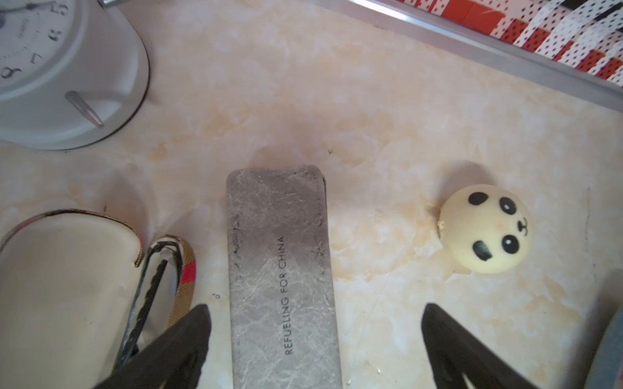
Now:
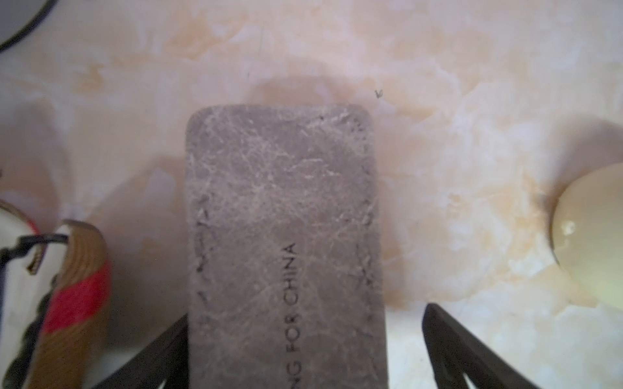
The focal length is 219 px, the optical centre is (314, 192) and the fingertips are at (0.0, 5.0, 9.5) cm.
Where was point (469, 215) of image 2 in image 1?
[388, 221]
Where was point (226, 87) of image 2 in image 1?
[240, 152]
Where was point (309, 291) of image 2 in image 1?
[291, 260]
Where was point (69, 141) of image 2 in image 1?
[147, 188]
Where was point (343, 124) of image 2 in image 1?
[306, 176]
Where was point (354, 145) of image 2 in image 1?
[312, 185]
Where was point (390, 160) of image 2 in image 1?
[339, 190]
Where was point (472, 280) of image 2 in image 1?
[392, 260]
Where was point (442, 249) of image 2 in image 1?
[372, 242]
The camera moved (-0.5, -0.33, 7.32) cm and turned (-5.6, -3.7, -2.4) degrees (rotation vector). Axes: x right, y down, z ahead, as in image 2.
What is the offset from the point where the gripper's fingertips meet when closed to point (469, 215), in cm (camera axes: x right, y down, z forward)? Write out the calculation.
Match in image 1: (388, 221)
Lens distortion: small
Corrected for the turn = (388, 221) rotated by (5.6, 3.7, 2.4) degrees = (403, 203)
Shift in x = 403 − 469 = -66 px
Pixels from centre = 403 − 314 = 89 px
Depth = (focal length × move right − pixels from centre × move ahead) / shift = (219 × (-0.5) − 89 × 7.32) / (-66) = (-109.5 − 651.48) / (-66) = -760.98 / (-66) = 11.5 cm
Right of the camera = (x − centre x) × depth / focal length = (469 − 314) × 11.5 / 219 = 8.1 cm
Down from the camera = (y − centre y) × depth / focal length = (215 − 192) × 11.5 / 219 = 1.2 cm
From the fingertips = (right, down, depth) − fingertips = (8.1, 1.2, 11.5) − (0.0, 5.0, 9.5) = (8.1, -3.8, 2.0) cm
Between the fingers? no
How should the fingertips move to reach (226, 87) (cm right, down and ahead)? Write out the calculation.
Match in image 1: (240, 152)
Lens distortion: small
Corrected for the turn = (240, 152) rotated by (5.6, 3.7, 2.4) degrees = (256, 128)
Shift in y = 128 − 87 = 41 px
Pixels from centre = 128 − 192 = -64 px
Depth = (focal length × move down − pixels from centre × move ahead) / shift = (219 × (-0.33) − (-64) × 7.32) / 41 = (-72.27 − (-468.48)) / 41 = 396.21 / 41 = 9.7 cm
Right of the camera ≈ -3.9 cm
Down from the camera ≈ -4.3 cm
From the fingertips = (right, down, depth) − fingertips = (-3.9, -4.3, 9.7) − (0.0, 5.0, 9.5) = (-3.9, -9.3, 0.2) cm
Between the fingers? no
